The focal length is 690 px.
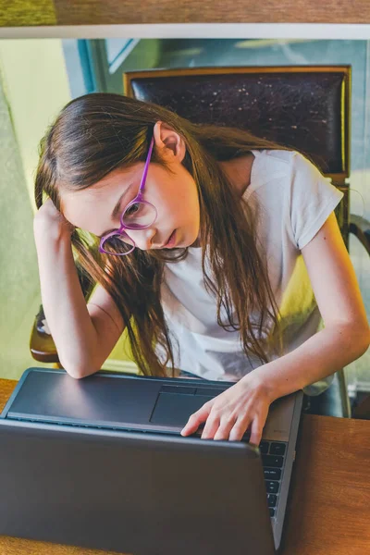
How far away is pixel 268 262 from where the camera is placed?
4.19 feet

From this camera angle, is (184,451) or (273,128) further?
(273,128)

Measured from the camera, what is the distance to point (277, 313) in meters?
1.33

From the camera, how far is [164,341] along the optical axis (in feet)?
4.54

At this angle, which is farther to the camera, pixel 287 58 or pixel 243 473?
pixel 287 58

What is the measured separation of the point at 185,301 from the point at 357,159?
95 centimetres

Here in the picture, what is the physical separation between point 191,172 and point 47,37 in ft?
2.49

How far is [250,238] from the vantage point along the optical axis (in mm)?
1233

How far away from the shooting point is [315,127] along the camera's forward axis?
138 centimetres

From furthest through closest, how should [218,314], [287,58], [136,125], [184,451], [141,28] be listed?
1. [287,58]
2. [141,28]
3. [218,314]
4. [136,125]
5. [184,451]

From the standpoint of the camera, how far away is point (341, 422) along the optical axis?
0.98 meters

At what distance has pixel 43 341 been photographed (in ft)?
4.38

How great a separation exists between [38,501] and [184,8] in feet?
3.73

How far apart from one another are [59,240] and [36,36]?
2.32 ft

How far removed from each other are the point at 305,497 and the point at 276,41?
1.41m

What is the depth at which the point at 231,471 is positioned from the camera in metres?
0.67

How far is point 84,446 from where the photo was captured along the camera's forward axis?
0.69m

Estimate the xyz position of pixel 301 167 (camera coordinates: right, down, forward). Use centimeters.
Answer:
(20, -19, 121)

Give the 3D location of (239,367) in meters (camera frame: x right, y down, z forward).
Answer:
(0.11, 0.18, 1.37)

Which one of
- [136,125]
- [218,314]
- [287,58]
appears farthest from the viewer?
[287,58]

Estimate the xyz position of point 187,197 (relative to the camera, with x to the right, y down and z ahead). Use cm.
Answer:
(0, -13, 108)

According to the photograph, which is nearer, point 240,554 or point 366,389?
point 240,554

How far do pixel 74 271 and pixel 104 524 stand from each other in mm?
511
